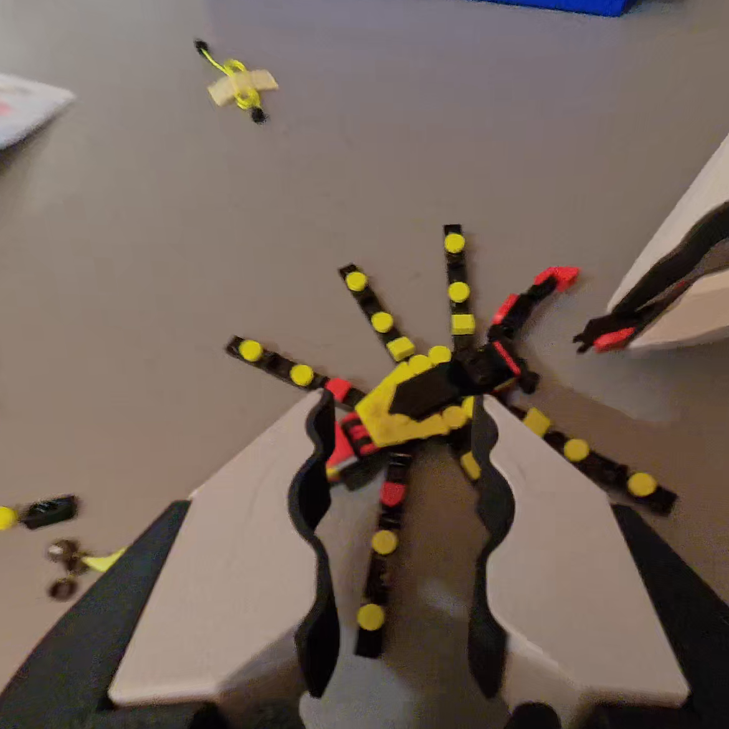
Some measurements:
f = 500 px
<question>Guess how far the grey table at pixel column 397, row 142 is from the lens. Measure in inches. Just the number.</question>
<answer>10.9</answer>
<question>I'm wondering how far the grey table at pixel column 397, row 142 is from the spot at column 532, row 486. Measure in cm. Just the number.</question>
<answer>22.7</answer>
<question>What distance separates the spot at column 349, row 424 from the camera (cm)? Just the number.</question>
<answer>17.3</answer>
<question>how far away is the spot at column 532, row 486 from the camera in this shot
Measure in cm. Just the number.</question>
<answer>9.3</answer>
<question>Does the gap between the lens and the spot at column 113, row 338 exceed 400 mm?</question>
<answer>Nope.</answer>
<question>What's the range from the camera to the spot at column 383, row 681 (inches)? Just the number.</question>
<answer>5.6</answer>
